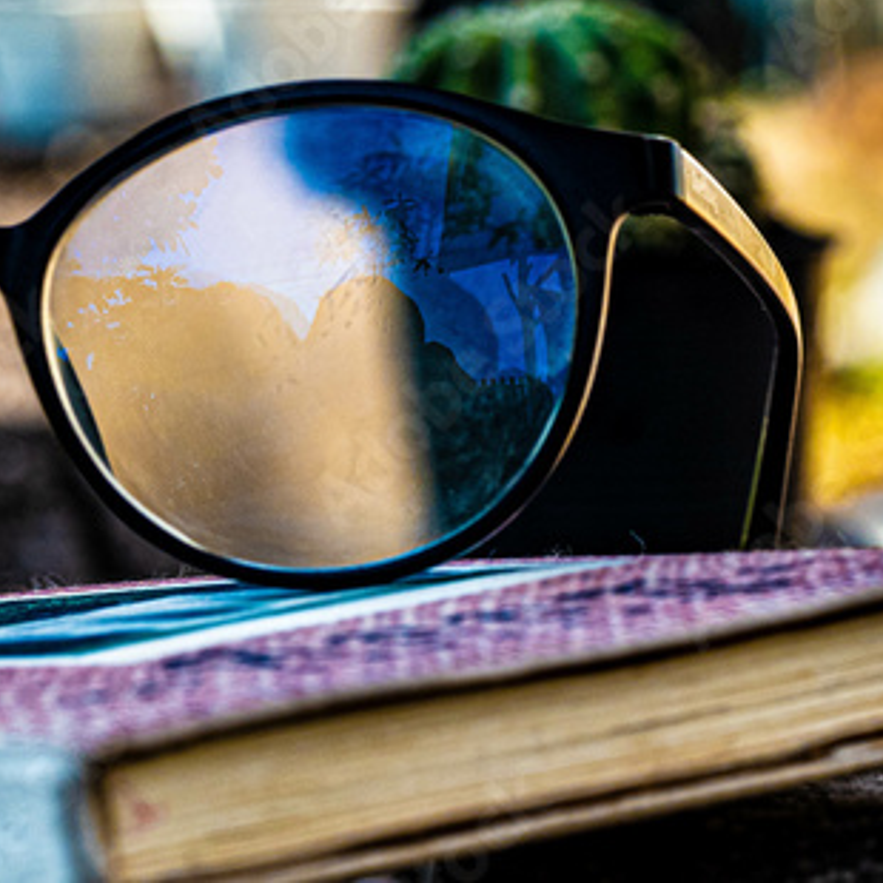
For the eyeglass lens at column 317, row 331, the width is 5.1cm.
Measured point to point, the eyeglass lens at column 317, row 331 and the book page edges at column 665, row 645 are 6.6cm apart.
